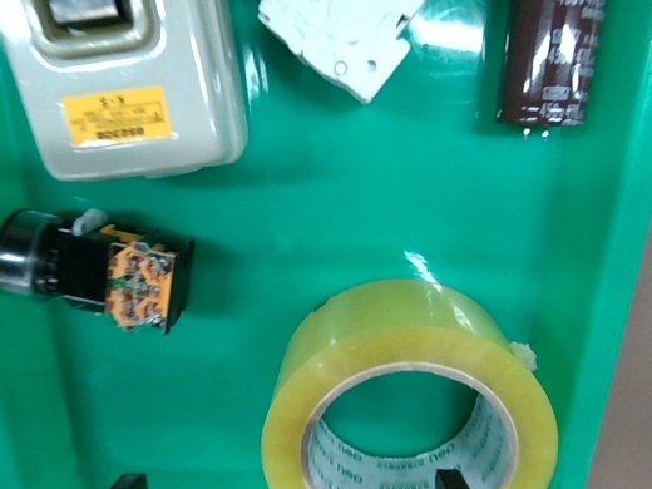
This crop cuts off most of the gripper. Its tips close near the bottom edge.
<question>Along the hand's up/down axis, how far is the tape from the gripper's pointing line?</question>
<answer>5.1cm up.</answer>
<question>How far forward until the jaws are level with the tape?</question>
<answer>0.7cm.</answer>
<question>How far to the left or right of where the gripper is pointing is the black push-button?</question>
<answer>7.9cm left.</answer>
